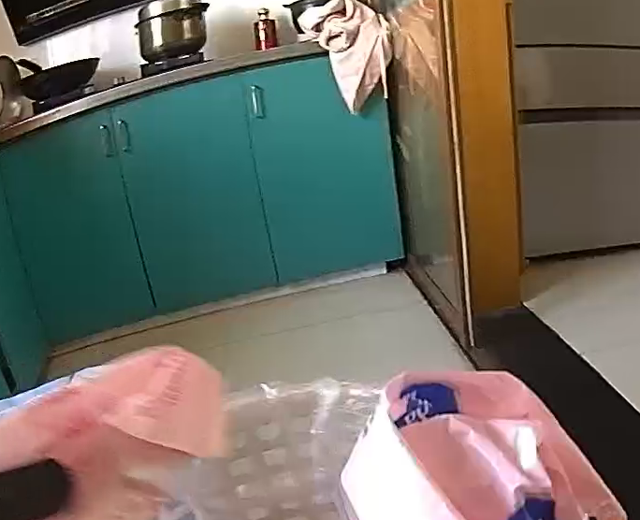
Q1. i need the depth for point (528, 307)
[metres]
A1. Roughly 1.485 m from the viewpoint.

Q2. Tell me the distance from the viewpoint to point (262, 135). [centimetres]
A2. Roughly 169.9 cm from the viewpoint.

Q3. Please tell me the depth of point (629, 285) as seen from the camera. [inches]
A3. Around 60.0 in.

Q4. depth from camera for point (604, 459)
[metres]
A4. Estimated at 0.827 m.

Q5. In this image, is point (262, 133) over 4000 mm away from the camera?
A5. Nope

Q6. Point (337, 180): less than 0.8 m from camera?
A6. Nope

